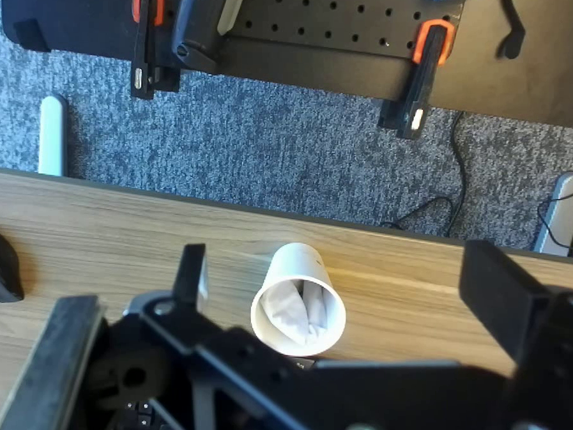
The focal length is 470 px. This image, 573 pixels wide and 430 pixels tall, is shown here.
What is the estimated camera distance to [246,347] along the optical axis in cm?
9.2

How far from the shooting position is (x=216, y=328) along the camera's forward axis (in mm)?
103

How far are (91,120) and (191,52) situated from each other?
0.933 m

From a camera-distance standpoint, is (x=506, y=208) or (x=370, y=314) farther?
(x=506, y=208)

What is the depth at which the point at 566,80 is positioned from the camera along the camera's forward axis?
0.463m

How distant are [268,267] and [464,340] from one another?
0.800 ft

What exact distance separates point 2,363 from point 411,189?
3.256 ft

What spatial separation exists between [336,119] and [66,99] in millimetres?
720

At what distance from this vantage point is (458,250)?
528 mm

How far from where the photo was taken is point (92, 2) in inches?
17.74

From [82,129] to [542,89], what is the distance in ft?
3.683

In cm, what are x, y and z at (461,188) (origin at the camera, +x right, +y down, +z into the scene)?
(44.9, -7.0, 124.6)

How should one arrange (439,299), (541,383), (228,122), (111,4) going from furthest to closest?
(228,122) → (439,299) → (111,4) → (541,383)

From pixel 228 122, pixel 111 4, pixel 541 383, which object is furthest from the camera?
pixel 228 122

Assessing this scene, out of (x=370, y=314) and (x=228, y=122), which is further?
(x=228, y=122)

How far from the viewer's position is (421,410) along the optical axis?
0.087 meters

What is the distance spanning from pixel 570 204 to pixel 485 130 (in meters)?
0.278

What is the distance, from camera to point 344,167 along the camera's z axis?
124.2 centimetres

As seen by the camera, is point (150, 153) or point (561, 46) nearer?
point (561, 46)

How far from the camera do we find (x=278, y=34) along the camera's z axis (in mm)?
445

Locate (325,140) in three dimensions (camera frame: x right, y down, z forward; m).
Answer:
(0.099, -0.192, 1.224)

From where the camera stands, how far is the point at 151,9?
433mm

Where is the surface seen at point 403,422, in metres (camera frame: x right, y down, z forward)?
(0.020, 0.036, 0.083)
